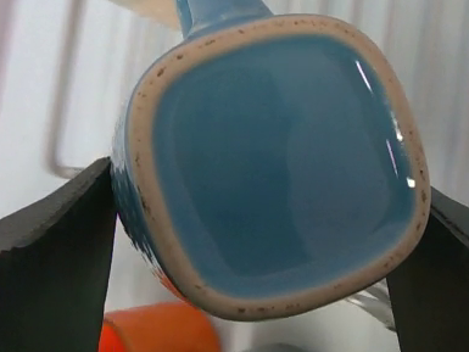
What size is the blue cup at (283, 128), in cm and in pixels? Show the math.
True span ≈ 5.4 cm
Opposite edges: (236, 319), (311, 15)
Apparent span = √((311 - 236)² + (319 - 15)²) = 313 px
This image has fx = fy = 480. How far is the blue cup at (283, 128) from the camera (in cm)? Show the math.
Distance from the camera = focal length × true span / apparent span = 480 × 5.4 / 313 = 8.3 cm
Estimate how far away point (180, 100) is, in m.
0.081
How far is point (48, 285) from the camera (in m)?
0.088
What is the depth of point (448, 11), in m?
0.284
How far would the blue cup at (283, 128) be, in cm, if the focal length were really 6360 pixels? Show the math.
Distance from the camera = focal length × true span / apparent span = 6360 × 5.4 / 313 = 109.7 cm
